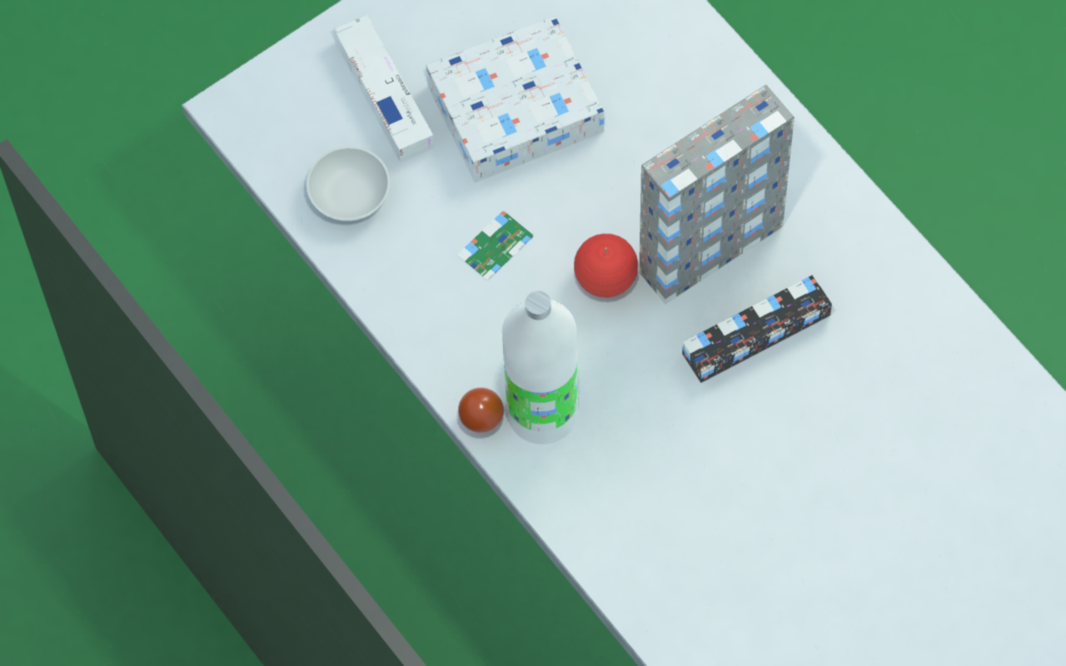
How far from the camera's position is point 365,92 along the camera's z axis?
4.399 metres

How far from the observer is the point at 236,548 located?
14.681ft

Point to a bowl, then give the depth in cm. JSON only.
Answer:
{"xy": [348, 183], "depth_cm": 435.9}

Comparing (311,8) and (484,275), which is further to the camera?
(311,8)

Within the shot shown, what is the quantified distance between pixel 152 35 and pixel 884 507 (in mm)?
1725

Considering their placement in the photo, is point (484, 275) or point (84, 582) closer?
point (484, 275)

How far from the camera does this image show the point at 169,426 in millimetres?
4344

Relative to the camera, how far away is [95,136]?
5292 millimetres

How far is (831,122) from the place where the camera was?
5278 mm

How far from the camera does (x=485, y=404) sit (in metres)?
4.167

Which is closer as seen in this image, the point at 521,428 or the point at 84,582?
the point at 521,428

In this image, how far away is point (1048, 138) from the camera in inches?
207.04

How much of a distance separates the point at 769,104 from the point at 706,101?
0.339 m

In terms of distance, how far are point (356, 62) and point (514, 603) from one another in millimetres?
945

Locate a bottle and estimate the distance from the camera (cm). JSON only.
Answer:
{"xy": [540, 369], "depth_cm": 400.3}

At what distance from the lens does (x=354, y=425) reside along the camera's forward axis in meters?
5.075

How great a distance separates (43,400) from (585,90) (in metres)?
1.171

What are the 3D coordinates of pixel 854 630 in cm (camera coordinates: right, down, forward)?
(38.6, 35.7, 409.2)

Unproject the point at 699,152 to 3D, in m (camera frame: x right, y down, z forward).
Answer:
(0.198, -0.214, 4.045)
